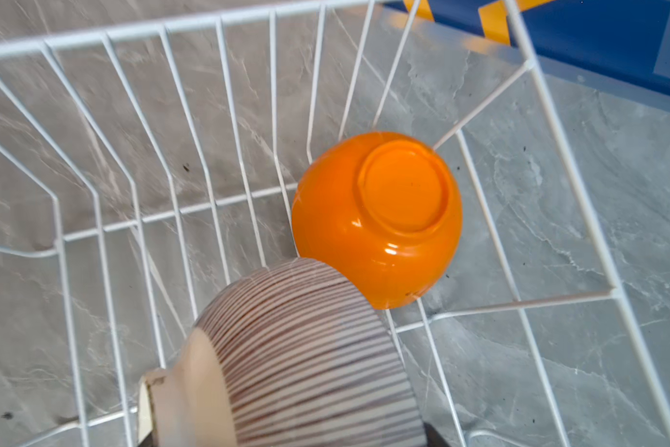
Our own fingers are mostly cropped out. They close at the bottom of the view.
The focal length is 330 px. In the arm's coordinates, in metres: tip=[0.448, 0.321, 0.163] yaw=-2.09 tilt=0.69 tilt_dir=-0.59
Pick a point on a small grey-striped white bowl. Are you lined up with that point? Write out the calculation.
Small grey-striped white bowl: at (307, 356)
Where the gripper would land if lowered vertically: (289, 440)
Gap right in the image ~ 0.003 m
Gap up in the image ~ 0.023 m
Image right, in the arm's axes = (cos(yaw), sin(yaw)) = (cos(-2.09), sin(-2.09)) = (-0.496, -0.868)
Image up, in the arm's axes = (-sin(yaw), cos(yaw)) = (0.868, -0.496)
Move = gap right * image right + gap up * image up = 0.003 * (-0.496, -0.868) + 0.023 * (0.868, -0.496) = (0.018, -0.014) m
Goal = tip + move = (0.448, 0.321) + (0.018, -0.014) = (0.466, 0.307) m
Distance to move = sqrt(0.018**2 + (-0.014)**2) = 0.023 m
Lined up (within 0.02 m)? 0.023 >= 0.02, so no
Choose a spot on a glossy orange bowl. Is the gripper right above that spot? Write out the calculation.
Glossy orange bowl: at (377, 219)
Where the gripper would land if lowered vertically: (289, 440)
Gap right in the image ~ 0.053 m
Gap up in the image ~ 0.085 m
Image right, in the arm's axes = (cos(yaw), sin(yaw)) = (cos(-2.09), sin(-2.09)) = (-0.496, -0.868)
Image up, in the arm's axes = (-sin(yaw), cos(yaw)) = (0.868, -0.496)
Move = gap right * image right + gap up * image up = 0.053 * (-0.496, -0.868) + 0.085 * (0.868, -0.496) = (0.047, -0.088) m
Goal = tip + move = (0.448, 0.321) + (0.047, -0.088) = (0.495, 0.233) m
Distance to move = sqrt(0.047**2 + (-0.088)**2) = 0.100 m
Lined up (within 0.02 m)? 0.100 >= 0.02, so no
